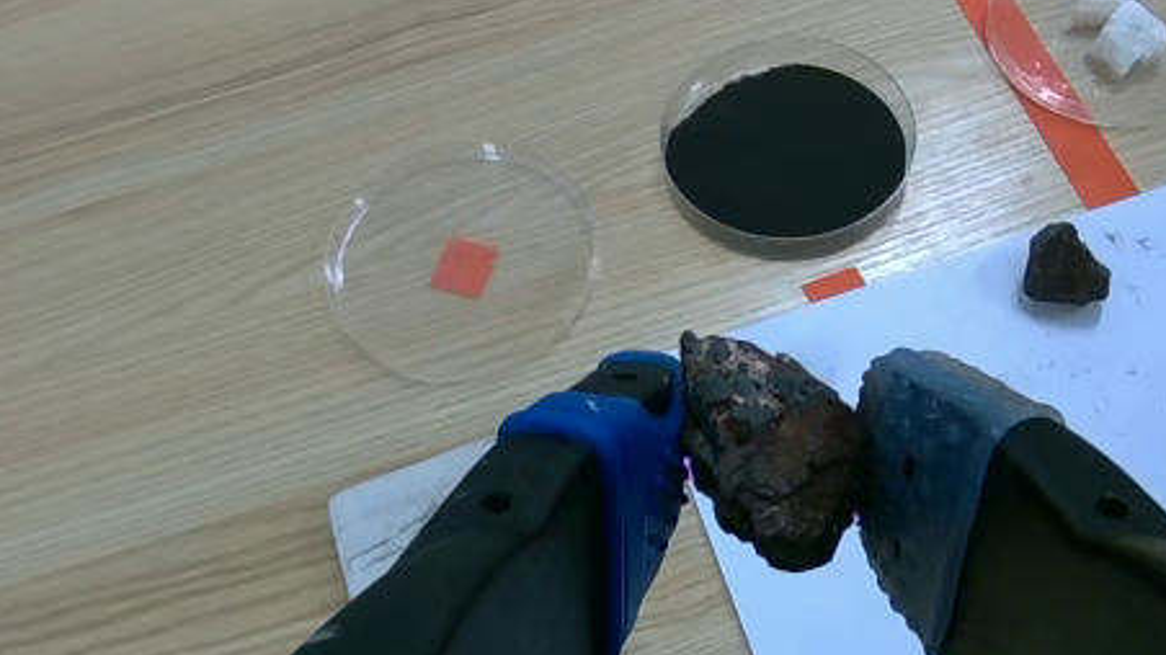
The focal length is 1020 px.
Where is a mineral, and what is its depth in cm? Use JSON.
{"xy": [770, 449], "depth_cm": 13.2}
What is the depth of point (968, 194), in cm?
34.7
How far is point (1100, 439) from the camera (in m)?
0.307
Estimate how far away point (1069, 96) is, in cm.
36.2
